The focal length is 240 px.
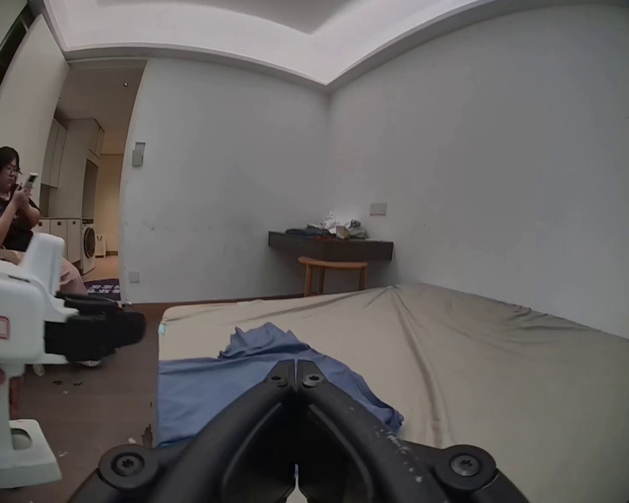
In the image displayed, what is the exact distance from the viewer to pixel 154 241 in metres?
1.718

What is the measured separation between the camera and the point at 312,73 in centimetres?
214.4

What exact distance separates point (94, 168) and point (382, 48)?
429.1cm

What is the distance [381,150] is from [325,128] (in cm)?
89.7

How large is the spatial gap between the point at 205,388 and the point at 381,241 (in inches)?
60.18

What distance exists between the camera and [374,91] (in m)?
1.854

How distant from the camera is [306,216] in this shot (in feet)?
7.886

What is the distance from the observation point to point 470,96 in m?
1.142

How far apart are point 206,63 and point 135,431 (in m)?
2.761

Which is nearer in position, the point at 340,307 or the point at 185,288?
the point at 340,307

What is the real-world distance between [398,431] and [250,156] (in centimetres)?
222.0

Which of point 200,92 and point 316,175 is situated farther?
point 316,175

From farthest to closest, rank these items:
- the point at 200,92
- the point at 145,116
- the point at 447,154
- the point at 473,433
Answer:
the point at 200,92 > the point at 145,116 > the point at 447,154 > the point at 473,433

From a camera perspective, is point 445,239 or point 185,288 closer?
point 445,239

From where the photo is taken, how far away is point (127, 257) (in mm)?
1608

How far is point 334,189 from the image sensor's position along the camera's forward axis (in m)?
2.360

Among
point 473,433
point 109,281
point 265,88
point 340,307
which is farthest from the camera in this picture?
point 109,281

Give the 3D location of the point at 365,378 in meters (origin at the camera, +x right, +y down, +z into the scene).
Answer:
(0.114, 0.277, 0.482)

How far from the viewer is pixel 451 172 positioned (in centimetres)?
134.4

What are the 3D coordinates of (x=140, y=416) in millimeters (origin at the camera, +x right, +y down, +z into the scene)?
(-737, 708, 702)

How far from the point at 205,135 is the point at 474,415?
7.725 feet

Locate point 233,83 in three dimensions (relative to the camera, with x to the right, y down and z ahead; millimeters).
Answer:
(-746, -1610, 1883)

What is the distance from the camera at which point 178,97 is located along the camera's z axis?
1652mm
